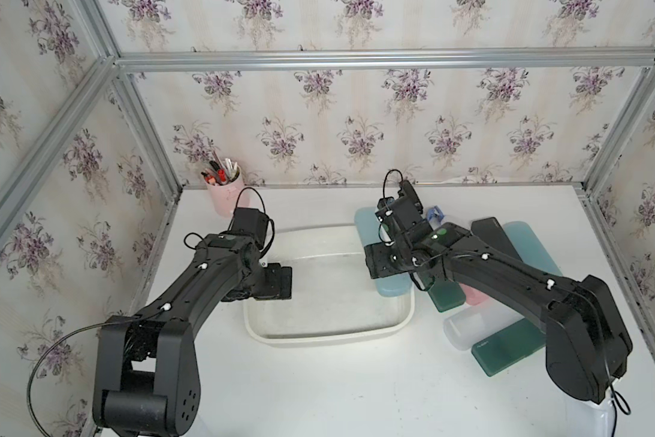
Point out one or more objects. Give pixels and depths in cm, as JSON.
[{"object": "pens in cup", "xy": [215, 174], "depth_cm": 109.6}, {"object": "dark green pencil case front", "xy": [496, 353], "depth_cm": 90.9}]
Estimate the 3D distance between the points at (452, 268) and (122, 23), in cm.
83.9
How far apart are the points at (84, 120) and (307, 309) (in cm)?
57.9
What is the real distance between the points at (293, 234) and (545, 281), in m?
0.628
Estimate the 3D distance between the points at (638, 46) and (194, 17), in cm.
96.9
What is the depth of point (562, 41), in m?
0.973
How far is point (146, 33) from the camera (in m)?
0.934
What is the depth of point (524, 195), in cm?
122.9
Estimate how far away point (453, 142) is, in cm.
118.1
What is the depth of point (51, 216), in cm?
78.8
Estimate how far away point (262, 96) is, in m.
1.052
